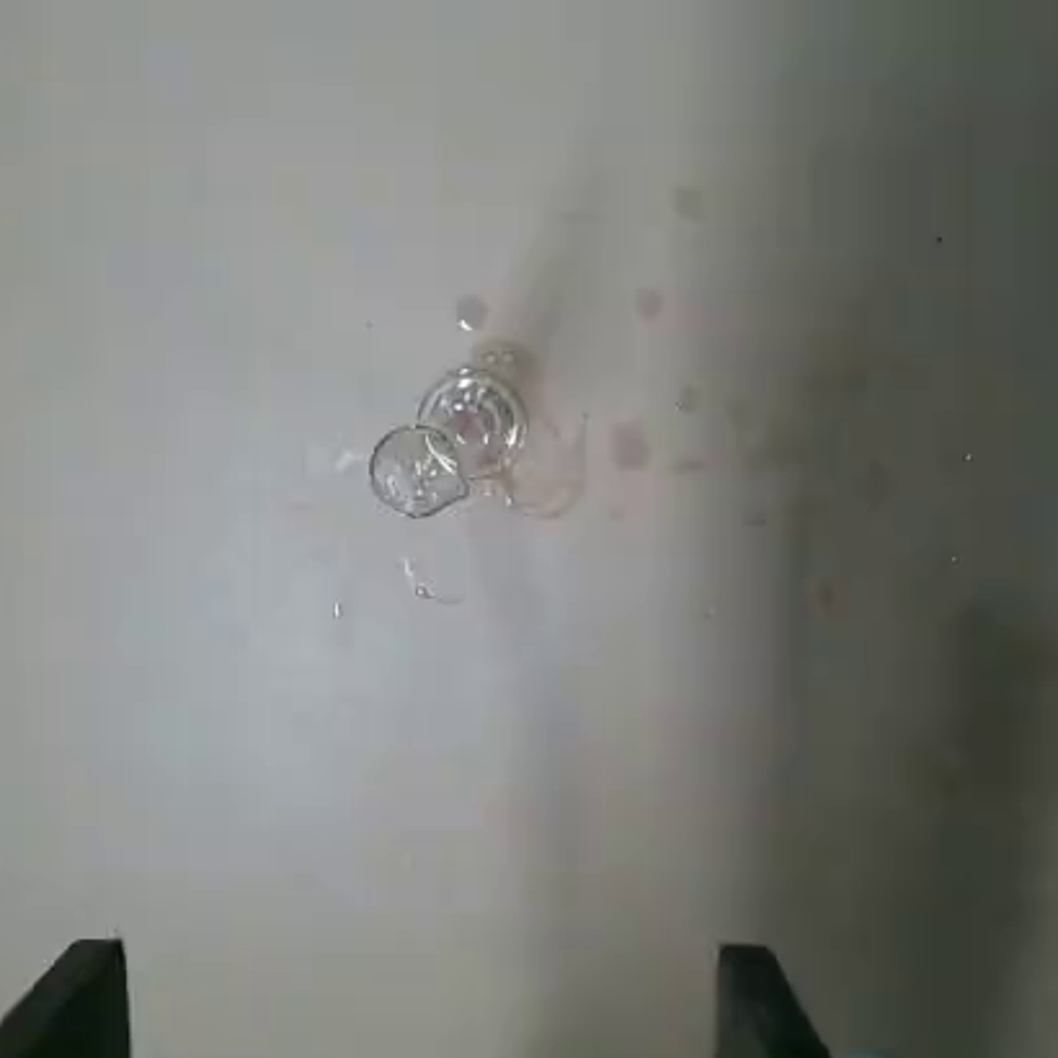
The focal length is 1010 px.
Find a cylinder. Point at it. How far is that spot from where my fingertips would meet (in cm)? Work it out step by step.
Where the fingertips would meet: at (429, 958), depth ≈ 15.6 cm
Cylinder: at (442, 452), depth ≈ 55.6 cm
Ahead = object depth - fingertip depth = 55.6 - 15.6 = 40.0 cm
Right of the fingertips ≈ -1.4 cm
Down from the fingertips ≈ -15.1 cm
Straight-line distance = √(ahead² + right² + down²) = √(40.0² + (-1.4)² + (-15.1)²) = 42.8 cm
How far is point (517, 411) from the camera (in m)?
0.551
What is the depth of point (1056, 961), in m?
0.621
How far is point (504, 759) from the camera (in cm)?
60.7
